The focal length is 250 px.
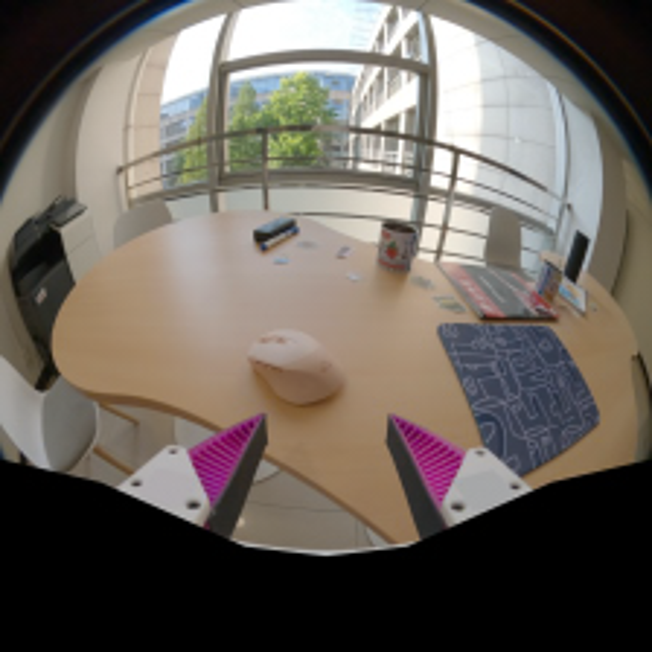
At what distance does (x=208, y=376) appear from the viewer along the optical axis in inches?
10.52

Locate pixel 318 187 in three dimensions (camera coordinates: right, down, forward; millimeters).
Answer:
(-53, -939, 1564)

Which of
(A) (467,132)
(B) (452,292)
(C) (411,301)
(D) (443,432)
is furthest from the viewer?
(A) (467,132)

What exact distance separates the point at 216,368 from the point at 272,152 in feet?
5.52

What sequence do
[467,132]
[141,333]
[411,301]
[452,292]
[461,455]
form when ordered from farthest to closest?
[467,132]
[452,292]
[411,301]
[141,333]
[461,455]

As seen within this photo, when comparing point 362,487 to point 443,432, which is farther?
point 443,432

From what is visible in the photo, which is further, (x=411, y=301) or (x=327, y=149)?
(x=327, y=149)

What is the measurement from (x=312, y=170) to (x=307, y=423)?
1.72m

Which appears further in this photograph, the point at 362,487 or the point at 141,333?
the point at 141,333

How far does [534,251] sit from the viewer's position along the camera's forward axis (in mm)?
1718

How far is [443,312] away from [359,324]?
15.0cm

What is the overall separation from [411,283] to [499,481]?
0.42 metres

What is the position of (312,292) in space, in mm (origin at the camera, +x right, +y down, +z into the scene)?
(-22, -53, 411)

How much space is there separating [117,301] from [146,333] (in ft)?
0.57

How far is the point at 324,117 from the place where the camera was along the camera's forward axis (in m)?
1.26

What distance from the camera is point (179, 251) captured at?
1.812ft

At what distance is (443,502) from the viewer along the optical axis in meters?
0.07

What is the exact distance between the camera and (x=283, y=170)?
1506mm

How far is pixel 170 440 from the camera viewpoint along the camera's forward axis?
0.89 metres

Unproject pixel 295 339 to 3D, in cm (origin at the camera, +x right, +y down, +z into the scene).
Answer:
(-3.3, 1.5, 26.9)

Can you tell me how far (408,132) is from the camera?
1.32m

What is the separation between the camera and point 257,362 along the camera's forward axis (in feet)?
0.85

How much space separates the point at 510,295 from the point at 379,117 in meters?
1.57
